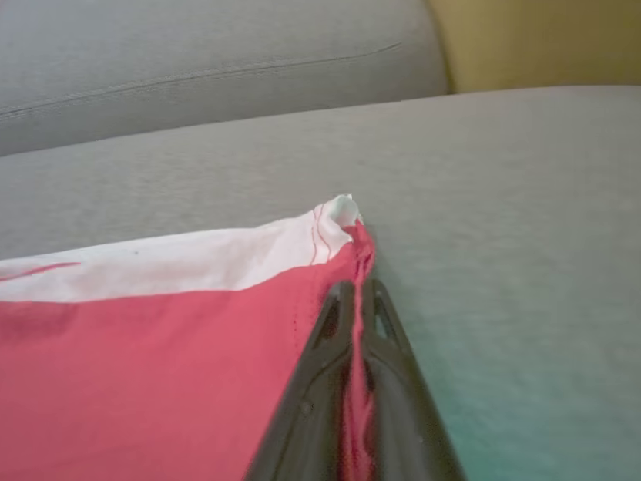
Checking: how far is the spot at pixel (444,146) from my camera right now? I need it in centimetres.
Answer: Around 21.5 centimetres.
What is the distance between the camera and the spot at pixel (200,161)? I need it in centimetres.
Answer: It's 23.4 centimetres away.
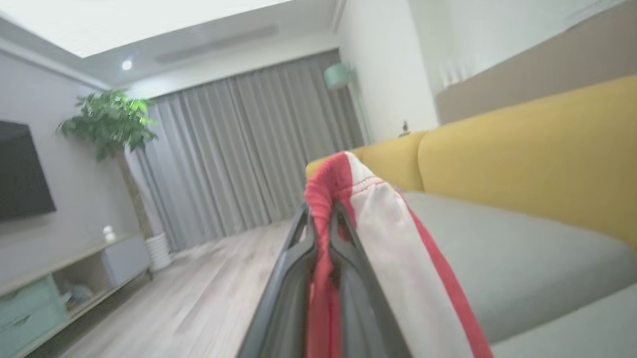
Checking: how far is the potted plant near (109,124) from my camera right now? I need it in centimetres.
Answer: Around 255.3 centimetres.
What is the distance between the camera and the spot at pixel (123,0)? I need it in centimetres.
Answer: It's 217.4 centimetres away.
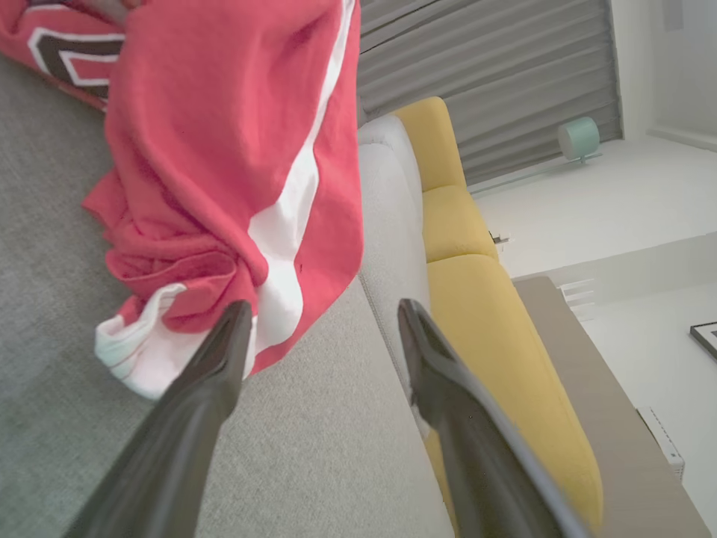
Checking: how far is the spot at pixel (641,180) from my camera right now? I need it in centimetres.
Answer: Around 235.6 centimetres.
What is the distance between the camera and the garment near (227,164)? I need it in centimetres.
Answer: It's 12.3 centimetres away.
